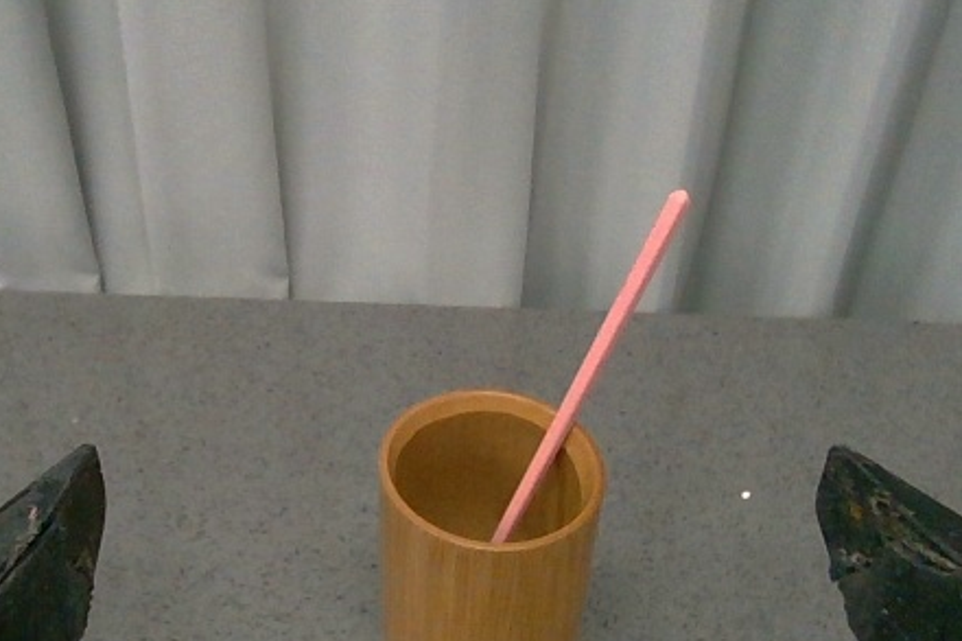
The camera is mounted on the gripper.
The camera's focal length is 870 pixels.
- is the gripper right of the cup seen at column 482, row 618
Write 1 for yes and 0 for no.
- 0
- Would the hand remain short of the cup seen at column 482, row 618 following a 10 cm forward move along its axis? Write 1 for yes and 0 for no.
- 1
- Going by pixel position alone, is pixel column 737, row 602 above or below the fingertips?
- below
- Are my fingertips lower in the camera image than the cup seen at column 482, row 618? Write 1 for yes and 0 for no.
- 0
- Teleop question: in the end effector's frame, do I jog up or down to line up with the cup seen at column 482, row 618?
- down
